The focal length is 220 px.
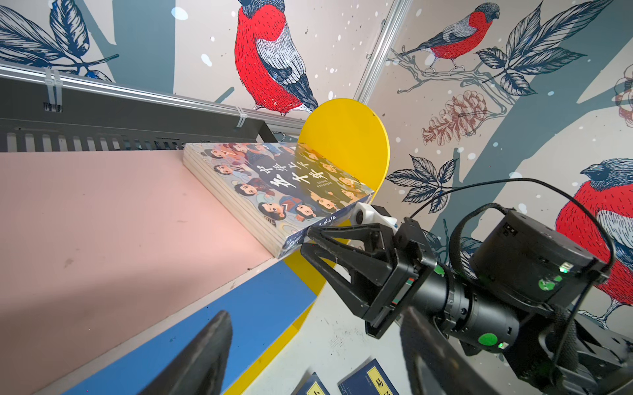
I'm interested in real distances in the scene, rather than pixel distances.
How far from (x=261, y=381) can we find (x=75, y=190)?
0.49 m

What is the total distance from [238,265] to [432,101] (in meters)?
0.69

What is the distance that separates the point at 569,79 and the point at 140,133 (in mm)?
858

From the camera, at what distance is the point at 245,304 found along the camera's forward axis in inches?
17.41

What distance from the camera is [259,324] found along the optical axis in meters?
0.42

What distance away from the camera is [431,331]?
0.08m

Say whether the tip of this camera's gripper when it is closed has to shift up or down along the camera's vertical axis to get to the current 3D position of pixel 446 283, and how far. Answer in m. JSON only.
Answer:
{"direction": "down", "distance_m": 0.027}

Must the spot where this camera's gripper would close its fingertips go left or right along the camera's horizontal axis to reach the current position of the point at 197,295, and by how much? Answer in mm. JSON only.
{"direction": "left", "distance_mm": 79}

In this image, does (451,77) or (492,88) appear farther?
(451,77)

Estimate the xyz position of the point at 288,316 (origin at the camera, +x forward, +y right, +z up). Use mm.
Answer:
(459, -54, -239)

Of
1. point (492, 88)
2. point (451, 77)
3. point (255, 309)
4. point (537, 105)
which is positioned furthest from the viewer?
point (451, 77)

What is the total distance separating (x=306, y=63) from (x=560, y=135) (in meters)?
0.61

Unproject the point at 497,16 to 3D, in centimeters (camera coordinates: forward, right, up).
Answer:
(54.0, 44.2, 39.9)

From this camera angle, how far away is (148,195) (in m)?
0.21

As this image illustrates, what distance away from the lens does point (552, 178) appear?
1.663ft

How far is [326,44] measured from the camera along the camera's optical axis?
614 mm

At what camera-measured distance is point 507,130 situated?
1.795ft

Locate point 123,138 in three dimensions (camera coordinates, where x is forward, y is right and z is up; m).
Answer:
(0.361, -0.312, 0.081)

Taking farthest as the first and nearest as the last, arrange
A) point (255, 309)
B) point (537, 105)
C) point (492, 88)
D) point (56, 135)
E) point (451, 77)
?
point (451, 77)
point (492, 88)
point (537, 105)
point (255, 309)
point (56, 135)

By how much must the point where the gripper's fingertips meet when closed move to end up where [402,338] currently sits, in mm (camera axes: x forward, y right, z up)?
(1, 38, -8)

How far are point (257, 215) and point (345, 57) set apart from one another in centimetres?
64.1

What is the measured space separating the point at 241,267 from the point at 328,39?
629 millimetres

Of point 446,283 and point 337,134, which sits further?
point 337,134

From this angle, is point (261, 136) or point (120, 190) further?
point (261, 136)

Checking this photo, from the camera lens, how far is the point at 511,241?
0.603 feet

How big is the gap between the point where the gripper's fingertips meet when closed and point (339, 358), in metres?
0.60

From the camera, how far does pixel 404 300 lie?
19.4 cm
